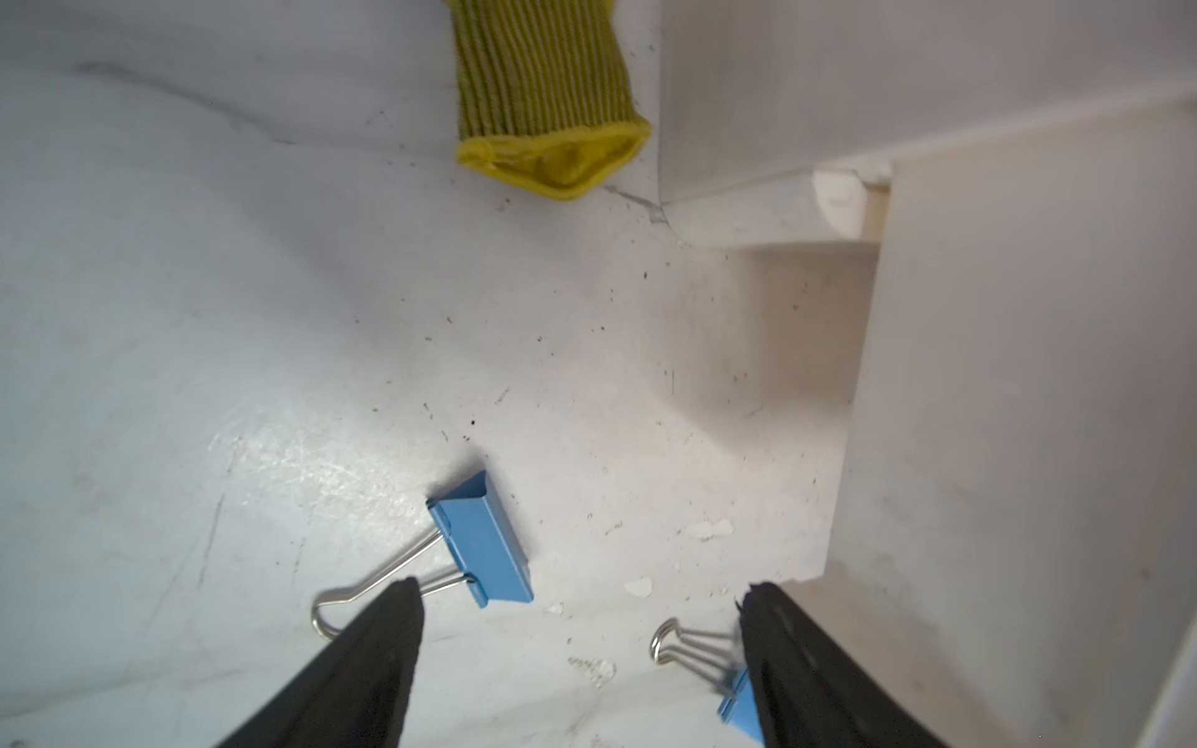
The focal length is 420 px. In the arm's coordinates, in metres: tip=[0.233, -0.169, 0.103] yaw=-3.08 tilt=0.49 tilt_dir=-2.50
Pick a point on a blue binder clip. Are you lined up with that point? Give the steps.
Blue binder clip: pixel (475, 531)
Spot straight below the gripper: (502, 453)
Gap right in the picture ≈ -0.014 m
Gap up in the picture ≈ -0.024 m
Picture right, in the arm's axes = (cos(yaw), sin(yaw)) = (cos(-3.08), sin(-3.08)) = (-0.998, -0.062)
Picture up, in the arm's axes = (-sin(yaw), cos(yaw)) = (0.062, -0.998)
Move = gap right × picture right + gap up × picture up = -0.014 × (-0.998, -0.062) + (-0.024) × (0.062, -0.998) = (0.012, 0.025) m
Target = tip + move = (0.233, -0.169) + (0.012, 0.025) = (0.245, -0.144) m
Length of the move = √(0.012² + 0.025²) = 0.028 m
Lined up (within 0.02 m)? 0.028 ≥ 0.02, so no
